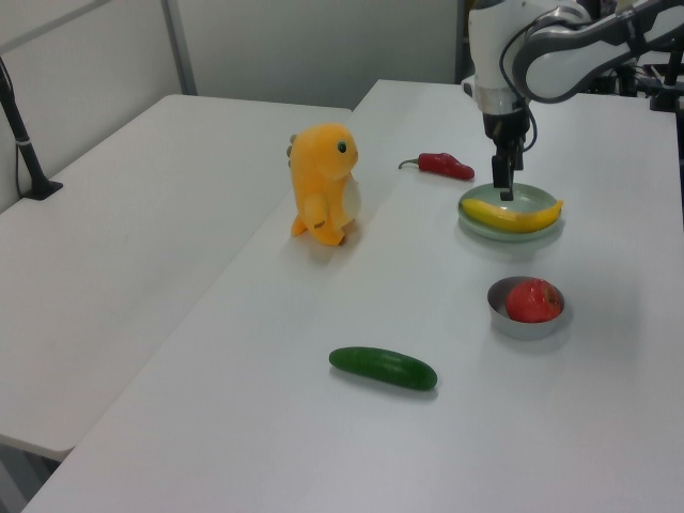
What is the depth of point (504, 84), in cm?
101.6
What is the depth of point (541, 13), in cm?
95.1
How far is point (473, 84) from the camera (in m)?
1.071
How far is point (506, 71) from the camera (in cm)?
100.4
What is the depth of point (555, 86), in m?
0.898
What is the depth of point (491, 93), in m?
1.032
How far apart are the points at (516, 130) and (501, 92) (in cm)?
8.1
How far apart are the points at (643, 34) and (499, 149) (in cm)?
30.7
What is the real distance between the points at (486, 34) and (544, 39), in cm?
10.9
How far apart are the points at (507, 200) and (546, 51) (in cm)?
32.6
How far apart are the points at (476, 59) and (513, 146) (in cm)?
17.9
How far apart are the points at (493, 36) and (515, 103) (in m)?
0.119
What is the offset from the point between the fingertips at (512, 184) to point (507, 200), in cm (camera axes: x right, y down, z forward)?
-1.8, 3.2, -3.2
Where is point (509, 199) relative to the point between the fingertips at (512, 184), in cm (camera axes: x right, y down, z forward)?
-1.7, 3.1, -4.4
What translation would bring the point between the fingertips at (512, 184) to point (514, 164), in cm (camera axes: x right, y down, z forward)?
-1.6, -2.7, -7.3
